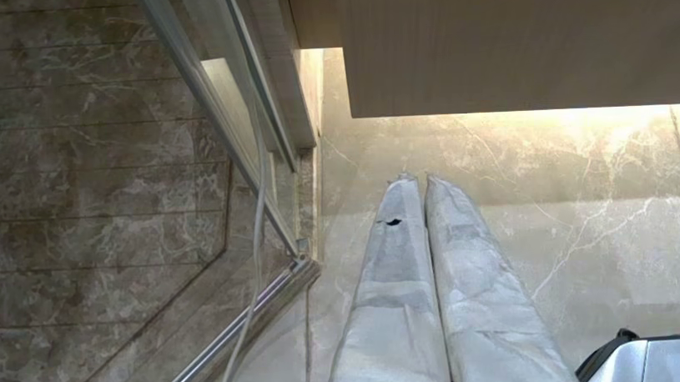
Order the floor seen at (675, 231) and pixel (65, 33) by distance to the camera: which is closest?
the floor seen at (675, 231)
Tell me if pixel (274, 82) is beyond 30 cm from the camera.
yes
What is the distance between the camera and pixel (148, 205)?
around 82.3 cm
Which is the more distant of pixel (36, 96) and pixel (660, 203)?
pixel (36, 96)
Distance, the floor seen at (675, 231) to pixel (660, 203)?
around 4.6 cm
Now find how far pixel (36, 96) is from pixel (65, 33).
around 12.8 cm
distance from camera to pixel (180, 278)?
around 77.0 cm
